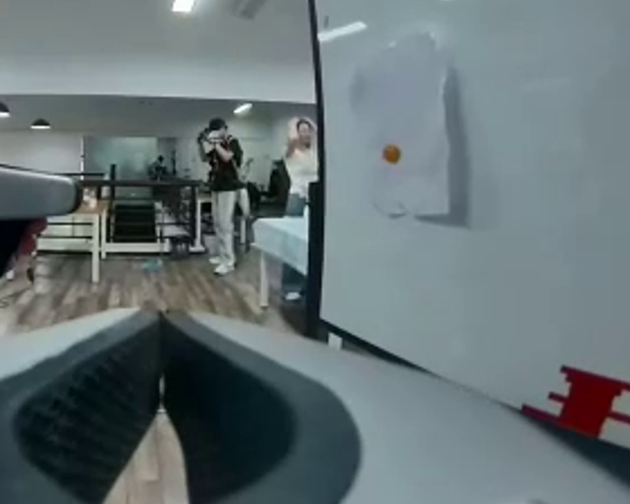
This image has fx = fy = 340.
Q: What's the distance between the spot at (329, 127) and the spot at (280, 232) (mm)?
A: It's about 1883 millimeters.
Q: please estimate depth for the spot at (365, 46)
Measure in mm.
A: 638 millimeters or so.
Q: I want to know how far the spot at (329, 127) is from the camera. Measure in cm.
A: 76 centimeters from the camera.
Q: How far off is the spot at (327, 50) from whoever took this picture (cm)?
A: Estimated at 71 centimeters.
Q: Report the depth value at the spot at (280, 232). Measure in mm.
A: Approximately 2614 millimeters.
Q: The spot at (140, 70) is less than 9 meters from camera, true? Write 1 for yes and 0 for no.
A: 1
